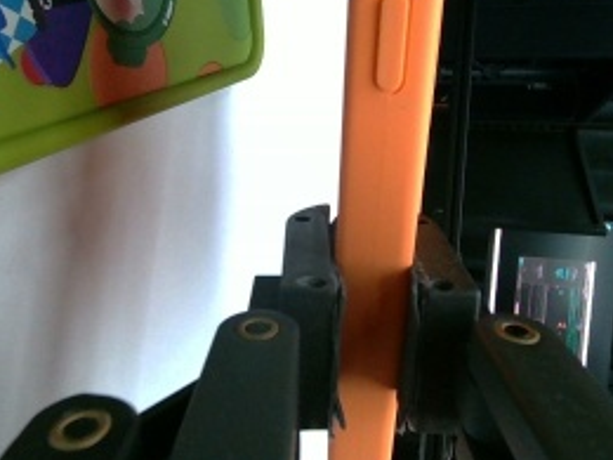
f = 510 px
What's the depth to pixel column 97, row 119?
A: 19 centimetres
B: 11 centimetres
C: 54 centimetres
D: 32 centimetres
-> B: 11 centimetres
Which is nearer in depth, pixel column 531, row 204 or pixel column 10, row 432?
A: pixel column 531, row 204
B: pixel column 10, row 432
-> B: pixel column 10, row 432
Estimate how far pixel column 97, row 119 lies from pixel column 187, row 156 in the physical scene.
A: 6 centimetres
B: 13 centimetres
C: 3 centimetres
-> A: 6 centimetres
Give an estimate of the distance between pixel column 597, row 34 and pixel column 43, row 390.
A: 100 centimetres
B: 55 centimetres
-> A: 100 centimetres
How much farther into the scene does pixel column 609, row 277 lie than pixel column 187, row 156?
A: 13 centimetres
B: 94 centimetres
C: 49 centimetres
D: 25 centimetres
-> B: 94 centimetres
